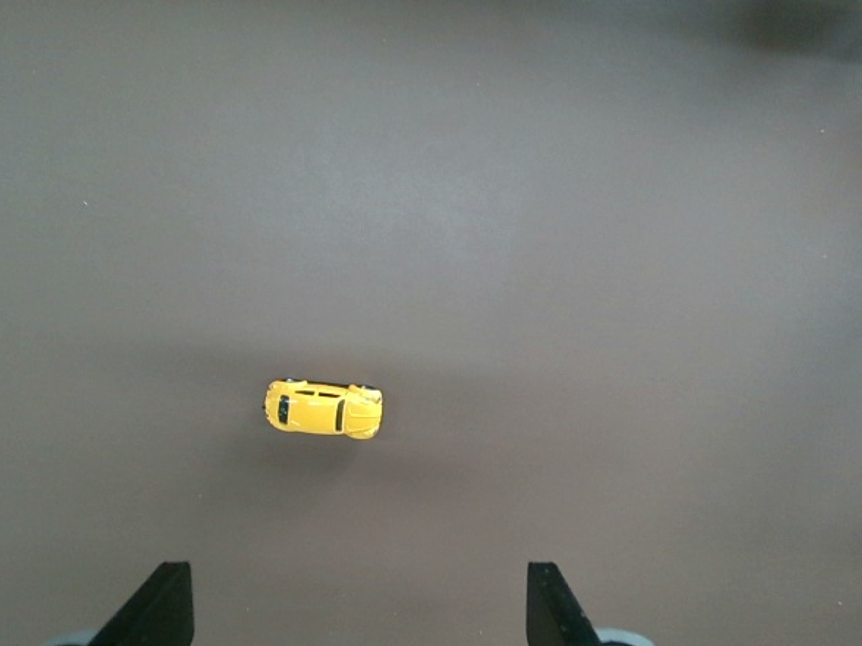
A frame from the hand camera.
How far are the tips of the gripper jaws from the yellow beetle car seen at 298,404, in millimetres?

About 340 millimetres.

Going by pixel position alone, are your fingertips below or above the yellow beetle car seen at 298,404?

Below.

